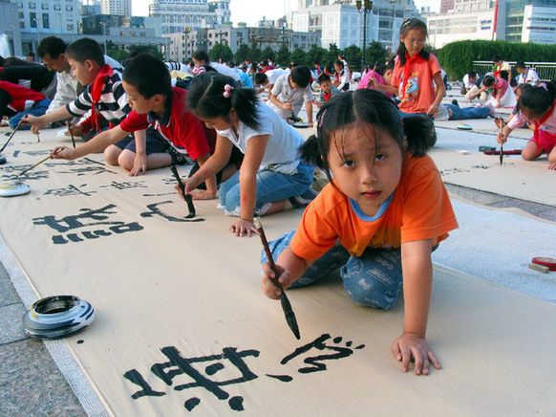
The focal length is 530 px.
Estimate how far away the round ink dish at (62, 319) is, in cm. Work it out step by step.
Edges: (22, 319), (94, 314)
Real size: about 19.4 cm
Size in pixels = sqrt((94 - 22)^2 + (319 - 314)^2) = 72 px
Distance = focal length * real size / size in pixels = 530 * 19.4 / 72 = 142.8 cm
